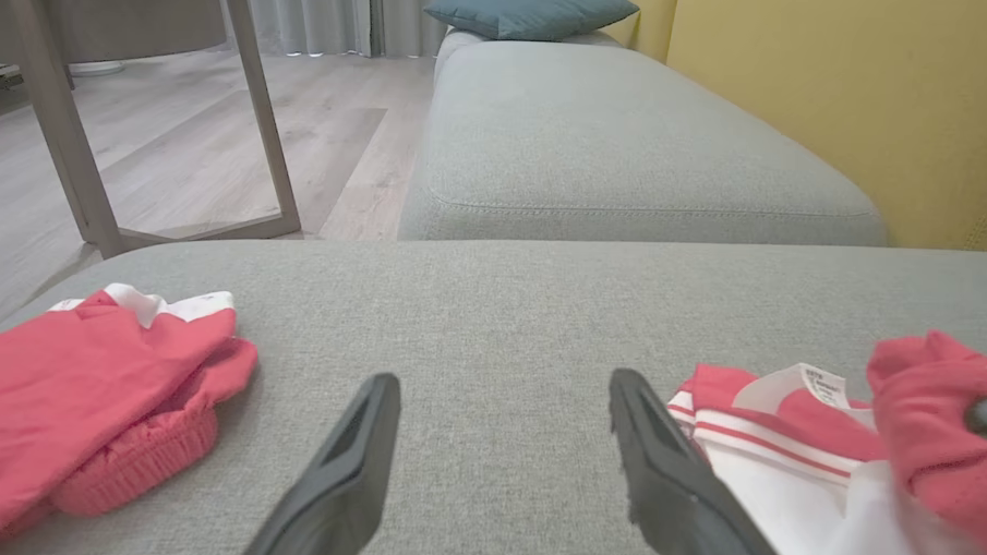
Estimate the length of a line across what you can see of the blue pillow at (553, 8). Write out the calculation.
Real span ≈ 65.6 cm
Endpoints: (424, 8), (638, 8)
Span in pixels = 638 - 424 = 214 px
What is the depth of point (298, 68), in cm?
292.5
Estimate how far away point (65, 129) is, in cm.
73.3
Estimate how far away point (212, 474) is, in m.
0.211
